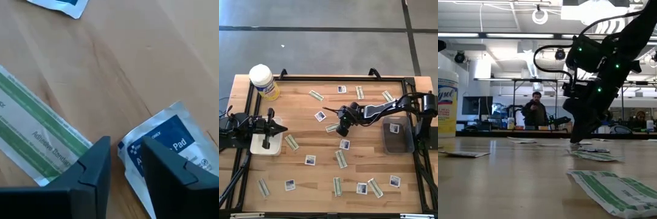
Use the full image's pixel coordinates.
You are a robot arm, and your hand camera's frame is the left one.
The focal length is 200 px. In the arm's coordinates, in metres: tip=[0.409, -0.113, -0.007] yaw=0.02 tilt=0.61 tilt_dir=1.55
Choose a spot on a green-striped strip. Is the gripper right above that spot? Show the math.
Green-striped strip: pixel (15, 118)
Going straight down, the gripper lands at: (128, 144)
Offset right in the picture ≈ -0.065 m
Offset up in the picture ≈ 0.014 m
Picture right, in the arm's axes = (cos(yaw), sin(yaw)) = (cos(0.02), sin(0.02)) = (1.000, 0.020)
Picture up, in the arm's axes = (-sin(yaw), cos(yaw)) = (-0.020, 1.000)
Move = offset right × picture right + offset up × picture up = -0.065 × (1.000, 0.020) + 0.014 × (-0.020, 1.000) = (-0.065, 0.013) m
Target = tip + move = (0.409, -0.113) + (-0.065, 0.013) = (0.344, -0.100) m
Distance to move = √((-0.065)² + 0.013²) = 0.066 m
Lined up (within 0.02 m)? 0.066 ≥ 0.02, so no
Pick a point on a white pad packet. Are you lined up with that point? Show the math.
White pad packet: pixel (184, 128)
Going straight down, the gripper lands at: (128, 144)
Offset right in the picture ≈ 0.034 m
Offset up in the picture ≈ 0.010 m
Picture right, in the arm's axes = (cos(yaw), sin(yaw)) = (cos(0.02), sin(0.02)) = (1.000, 0.020)
Picture up, in the arm's axes = (-sin(yaw), cos(yaw)) = (-0.020, 1.000)
Move = offset right × picture right + offset up × picture up = 0.034 × (1.000, 0.020) + 0.010 × (-0.020, 1.000) = (0.034, 0.011) m
Target = tip + move = (0.409, -0.113) + (0.034, 0.011) = (0.443, -0.102) m
Distance to move = √(0.034² + 0.011²) = 0.036 m
Lined up (within 0.02 m)? 0.036 ≥ 0.02, so no
